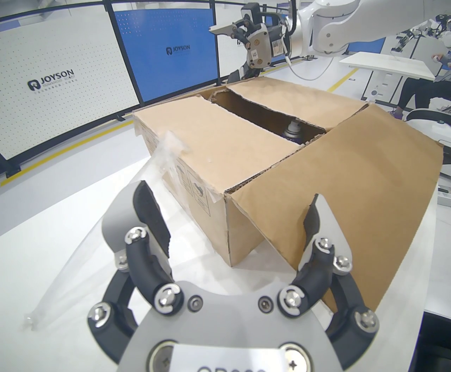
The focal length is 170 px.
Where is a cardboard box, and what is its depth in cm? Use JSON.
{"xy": [251, 184], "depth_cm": 13.7}
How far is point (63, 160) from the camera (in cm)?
152.1
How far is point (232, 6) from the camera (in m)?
2.509
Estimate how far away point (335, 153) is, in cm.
16.6
